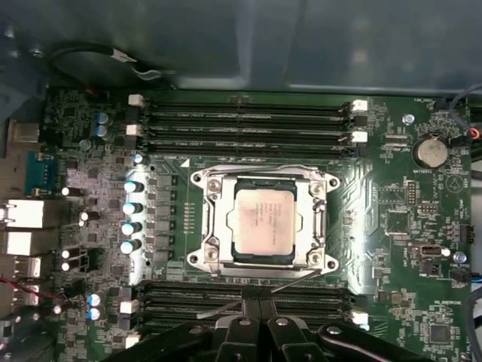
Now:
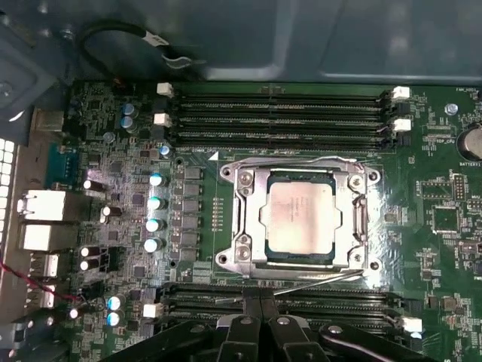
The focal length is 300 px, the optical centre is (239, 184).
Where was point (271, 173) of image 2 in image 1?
[238, 180]
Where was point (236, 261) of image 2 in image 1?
[205, 261]
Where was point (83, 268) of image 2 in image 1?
[65, 268]
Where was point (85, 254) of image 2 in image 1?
[66, 256]
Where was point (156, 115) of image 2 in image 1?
[128, 126]
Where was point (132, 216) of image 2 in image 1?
[110, 219]
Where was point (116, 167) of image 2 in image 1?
[93, 173]
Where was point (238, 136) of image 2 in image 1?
[208, 144]
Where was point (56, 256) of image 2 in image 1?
[38, 259]
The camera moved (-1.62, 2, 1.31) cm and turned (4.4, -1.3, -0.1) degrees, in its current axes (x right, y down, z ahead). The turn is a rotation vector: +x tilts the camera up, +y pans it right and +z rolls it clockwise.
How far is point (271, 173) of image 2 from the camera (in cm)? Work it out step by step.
In image 1: (238, 180)
Lens distortion: small
Without the rotation = (238, 180) rotated by (-4.4, 1.3, 0.1) degrees = (245, 203)
Disparity in y = 203 - 173 = 30 px
Pixels from centre = 203 - 184 = 19 px
Depth = (focal length × move down - pixels from centre × move ahead) / disparity = (300 × 2 - 19 × 1.31) / 30 = (600 - 24.89) / 30 = 575.11 / 30 = 19.2 cm
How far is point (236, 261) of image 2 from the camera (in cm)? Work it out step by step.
In image 1: (205, 261)
Lens distortion: small
Without the rotation = (205, 261) rotated by (-4.4, 1.3, 0.1) degrees = (211, 286)
Disparity in x = 211 - 236 = -25 px
Pixels from centre = 211 - 239 = -28 px
Depth = (focal length × move right - pixels from centre × move ahead) / disparity = (300 × (-1.62) - (-28) × 1.31) / (-25) = (-486 - (-36.68)) / (-25) = -449.32 / (-25) = 18.0 cm
